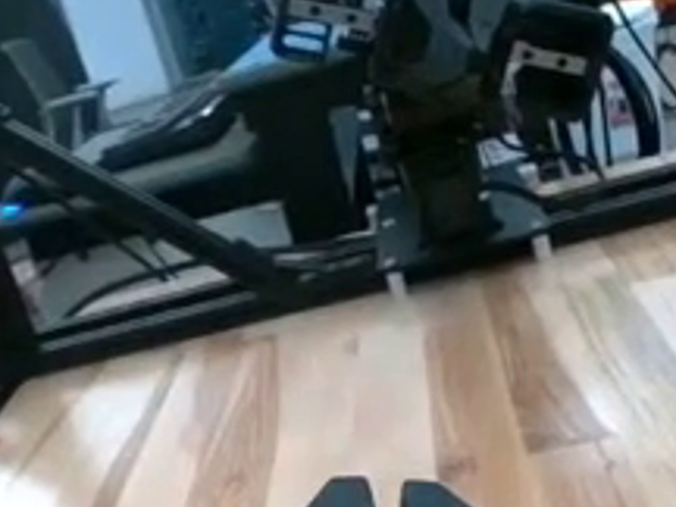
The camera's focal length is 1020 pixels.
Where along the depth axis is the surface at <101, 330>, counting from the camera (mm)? 837 millimetres
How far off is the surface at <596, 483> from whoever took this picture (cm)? 43.7 centimetres
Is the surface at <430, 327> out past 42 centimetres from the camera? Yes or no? yes
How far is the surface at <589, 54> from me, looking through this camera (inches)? 23.9 inches
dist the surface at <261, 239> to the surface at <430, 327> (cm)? 53.7 centimetres
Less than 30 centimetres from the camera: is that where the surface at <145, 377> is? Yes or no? no
